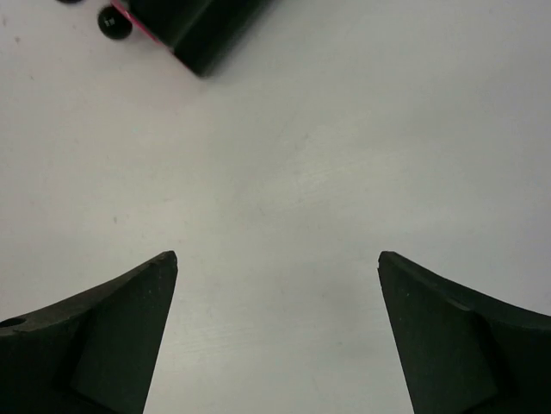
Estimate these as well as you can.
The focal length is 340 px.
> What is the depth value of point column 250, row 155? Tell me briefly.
I'd say 331 millimetres.
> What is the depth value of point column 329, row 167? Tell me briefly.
I'd say 318 millimetres.
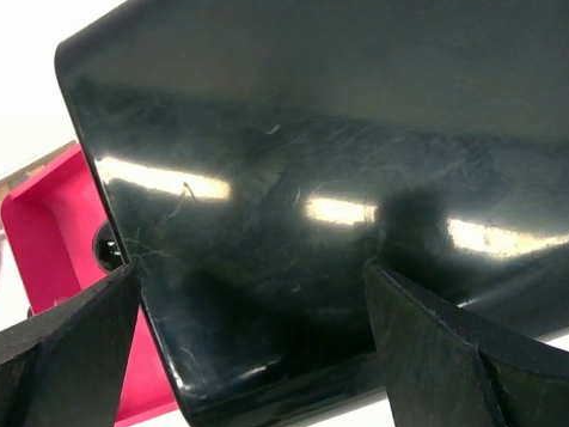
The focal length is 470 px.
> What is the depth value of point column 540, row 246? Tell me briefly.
I'd say 146 millimetres.
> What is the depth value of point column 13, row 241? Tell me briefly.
I'd say 291 millimetres.
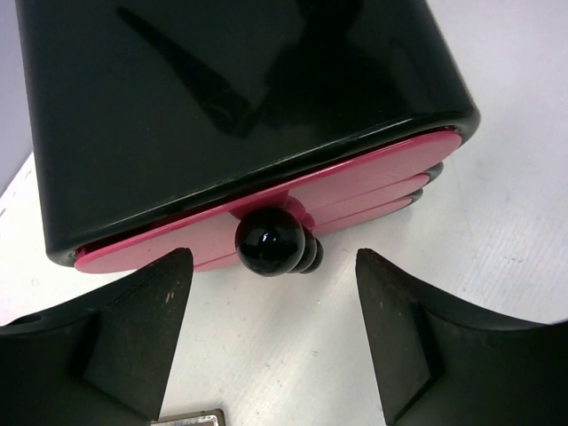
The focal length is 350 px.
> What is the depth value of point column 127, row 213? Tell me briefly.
I'd say 132 millimetres.
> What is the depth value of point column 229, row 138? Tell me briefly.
I'd say 129 millimetres.
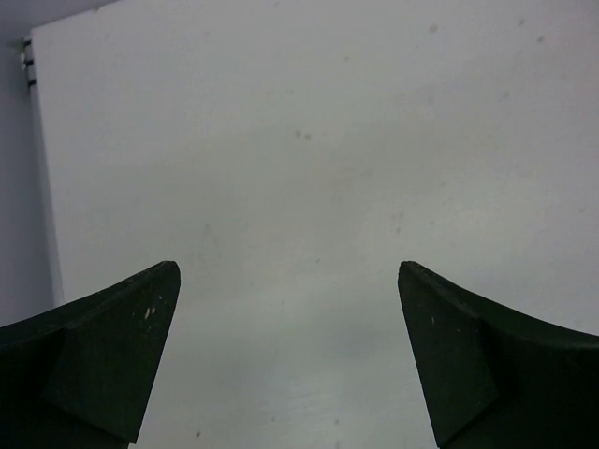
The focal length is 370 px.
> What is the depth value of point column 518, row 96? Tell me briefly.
I'd say 367 millimetres.
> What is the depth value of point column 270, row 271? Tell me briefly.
I'd say 373 millimetres.
